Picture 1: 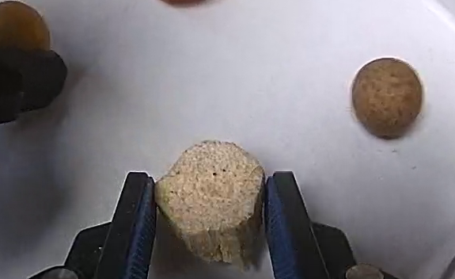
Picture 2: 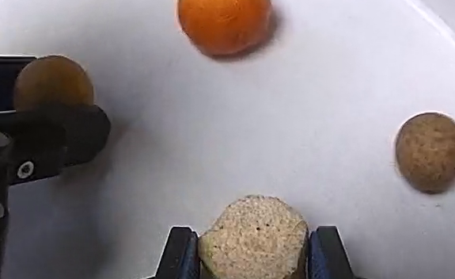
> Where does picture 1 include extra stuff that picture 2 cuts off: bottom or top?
bottom
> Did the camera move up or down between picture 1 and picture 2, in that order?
up
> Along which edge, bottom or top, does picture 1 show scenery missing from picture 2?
bottom
